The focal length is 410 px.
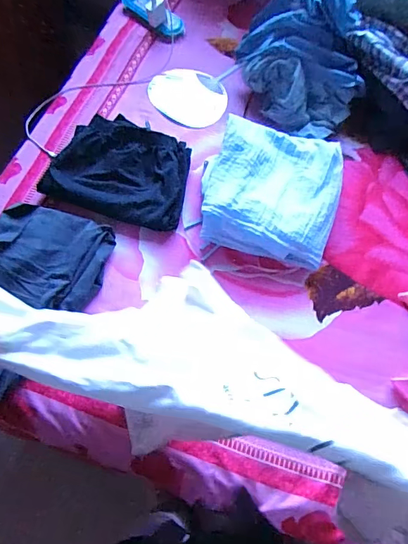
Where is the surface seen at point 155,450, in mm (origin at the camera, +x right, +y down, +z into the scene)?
(-87, 318, 719)

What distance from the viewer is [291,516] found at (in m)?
0.68

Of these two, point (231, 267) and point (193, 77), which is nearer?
point (231, 267)

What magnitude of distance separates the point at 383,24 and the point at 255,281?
0.78 m

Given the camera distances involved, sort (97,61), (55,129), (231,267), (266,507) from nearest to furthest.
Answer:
1. (266,507)
2. (231,267)
3. (55,129)
4. (97,61)

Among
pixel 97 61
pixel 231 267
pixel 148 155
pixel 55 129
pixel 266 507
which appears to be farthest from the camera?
pixel 97 61

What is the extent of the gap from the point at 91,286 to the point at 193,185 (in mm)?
351

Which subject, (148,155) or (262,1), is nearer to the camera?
(148,155)

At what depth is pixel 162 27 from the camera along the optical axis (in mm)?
1305

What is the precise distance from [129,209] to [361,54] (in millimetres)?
717

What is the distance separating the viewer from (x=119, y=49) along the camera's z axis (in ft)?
4.23

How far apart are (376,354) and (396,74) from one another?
66.9 cm

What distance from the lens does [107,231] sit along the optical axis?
3.008 ft

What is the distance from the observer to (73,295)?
85.0 centimetres

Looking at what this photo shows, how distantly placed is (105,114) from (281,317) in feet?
2.43

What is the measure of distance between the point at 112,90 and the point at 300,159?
599 millimetres

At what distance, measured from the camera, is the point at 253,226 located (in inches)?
34.40

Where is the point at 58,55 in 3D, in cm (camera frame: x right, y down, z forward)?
(-63.4, -93.8, 182.1)

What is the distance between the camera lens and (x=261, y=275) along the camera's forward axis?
0.90 m

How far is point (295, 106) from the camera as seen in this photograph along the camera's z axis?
1.10 metres

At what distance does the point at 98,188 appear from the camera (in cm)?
98.3

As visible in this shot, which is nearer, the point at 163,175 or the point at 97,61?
the point at 163,175

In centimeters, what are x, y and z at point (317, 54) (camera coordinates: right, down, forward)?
(28.0, -53.6, 105.7)
